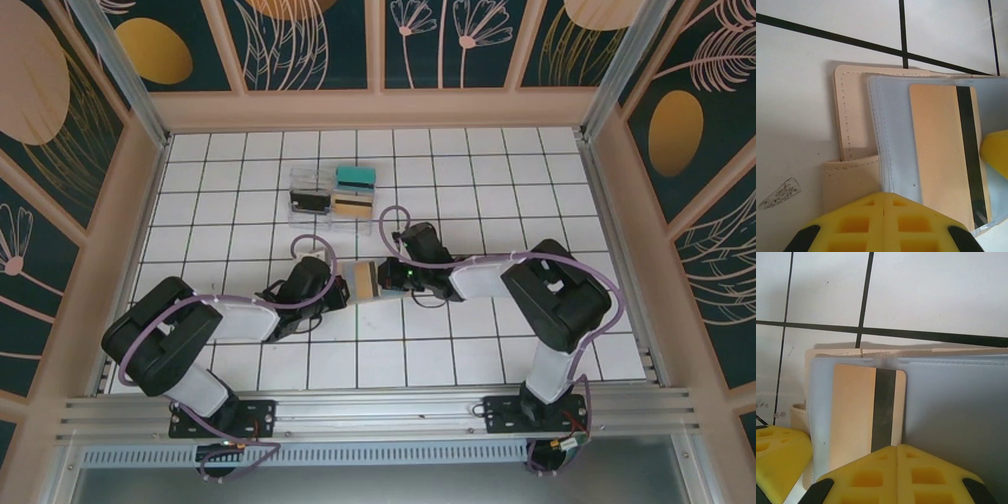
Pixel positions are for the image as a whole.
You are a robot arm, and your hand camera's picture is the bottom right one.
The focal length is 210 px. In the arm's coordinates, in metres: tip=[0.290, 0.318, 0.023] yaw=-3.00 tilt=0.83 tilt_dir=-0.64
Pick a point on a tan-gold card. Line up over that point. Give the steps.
Tan-gold card: at (853, 409)
Where the gripper would land: (911, 451)
Error right in the image ~ -0.028 m
Error up in the image ~ 0.020 m
Image right, in the arm's axes = (cos(yaw), sin(yaw)) = (cos(-3.00), sin(-3.00)) = (-0.990, -0.141)
Image up, in the arm's axes = (-sin(yaw), cos(yaw)) = (0.141, -0.990)
Move = error right * image right + error up * image up = -0.028 * (-0.990, -0.141) + 0.020 * (0.141, -0.990) = (0.031, -0.016) m
Target = tip + move = (0.290, 0.318) + (0.031, -0.016) = (0.321, 0.302) m
Distance to move = sqrt(0.031**2 + (-0.016)**2) = 0.035 m
Already lined up (within 0.02 m)? 0.035 >= 0.02, so no
